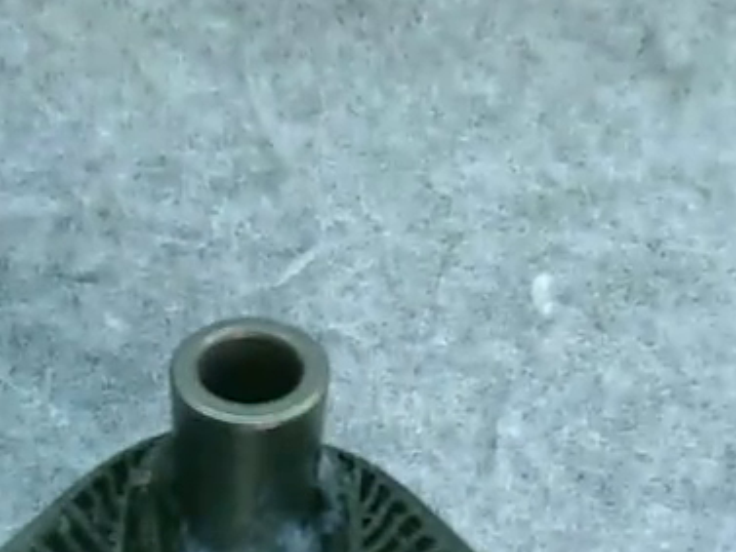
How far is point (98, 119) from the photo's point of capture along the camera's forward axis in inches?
7.58

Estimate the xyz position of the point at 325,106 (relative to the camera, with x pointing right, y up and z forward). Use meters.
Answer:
(-0.010, 0.038, 0.199)

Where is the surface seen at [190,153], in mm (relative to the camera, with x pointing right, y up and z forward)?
(-39, 27, 193)

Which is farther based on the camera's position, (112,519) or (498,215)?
(498,215)

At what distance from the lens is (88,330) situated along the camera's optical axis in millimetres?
182

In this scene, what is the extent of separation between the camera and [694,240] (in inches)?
7.87

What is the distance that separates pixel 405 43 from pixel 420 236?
4.6 centimetres

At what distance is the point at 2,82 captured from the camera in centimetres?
19.2

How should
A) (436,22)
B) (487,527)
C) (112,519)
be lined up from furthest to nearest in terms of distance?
(436,22) → (487,527) → (112,519)

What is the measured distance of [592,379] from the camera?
19.1cm

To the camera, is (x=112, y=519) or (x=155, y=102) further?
(x=155, y=102)

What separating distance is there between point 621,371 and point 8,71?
5.88 inches

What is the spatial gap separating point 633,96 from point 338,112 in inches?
2.63

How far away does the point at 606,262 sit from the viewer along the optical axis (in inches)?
7.75

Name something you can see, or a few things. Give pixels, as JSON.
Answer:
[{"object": "dark sleeve", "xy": [248, 391]}]

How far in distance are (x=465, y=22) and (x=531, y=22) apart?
0.015 metres

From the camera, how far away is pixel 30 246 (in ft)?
0.606

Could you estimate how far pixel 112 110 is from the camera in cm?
19.3
